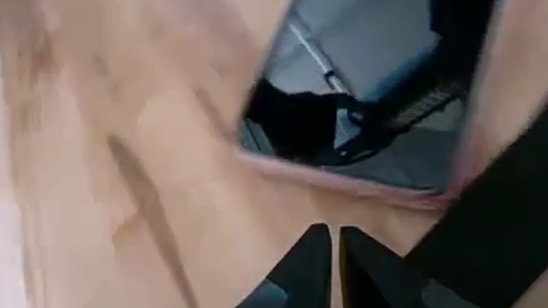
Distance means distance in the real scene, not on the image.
**Question:** Estimate the distance that separates the spot at x=498, y=108 and the spot at x=140, y=0.
**Answer:** That's roughly 17.8 cm.

**Question:** What is the depth value of the spot at x=498, y=108?
**Answer:** It's roughly 11.8 cm from the lens.

**Question:** Estimate the depth separation of the spot at x=210, y=122 relative to the spot at x=212, y=288.
**Answer:** Close to 2.9 cm.

**Question:** is the camera less than 50 cm away from the spot at x=140, y=0
**Answer:** yes

